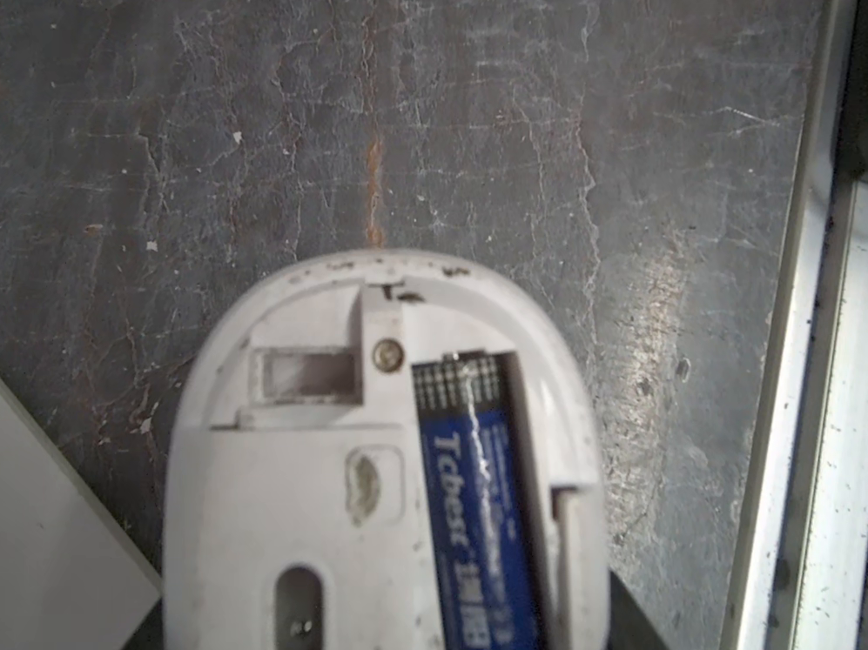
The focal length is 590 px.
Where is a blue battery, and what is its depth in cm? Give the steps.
Pixel: (460, 390)
Edge pixels: (431, 532), (523, 520)
Size in the image = sqrt((523 - 431)**2 + (532 - 520)**2) = 93 px
Physical size ~ 1.1 cm
Distance from the camera = focal length * physical size / size in the image = 590 * 1.1 / 93 = 7.0 cm
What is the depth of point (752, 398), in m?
0.212
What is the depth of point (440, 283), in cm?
7.7
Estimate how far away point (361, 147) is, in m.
0.234
